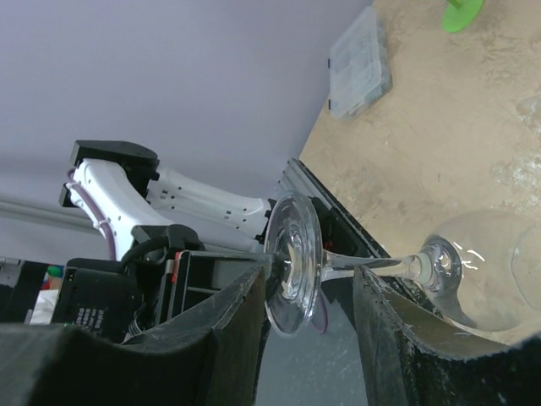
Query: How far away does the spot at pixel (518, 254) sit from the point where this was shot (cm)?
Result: 37.2
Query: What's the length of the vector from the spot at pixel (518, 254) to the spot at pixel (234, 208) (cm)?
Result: 41.1
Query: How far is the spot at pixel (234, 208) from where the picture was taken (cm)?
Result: 61.4
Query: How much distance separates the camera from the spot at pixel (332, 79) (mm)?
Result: 776
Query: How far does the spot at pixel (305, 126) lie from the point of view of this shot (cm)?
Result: 91.1
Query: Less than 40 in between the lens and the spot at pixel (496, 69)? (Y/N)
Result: Y
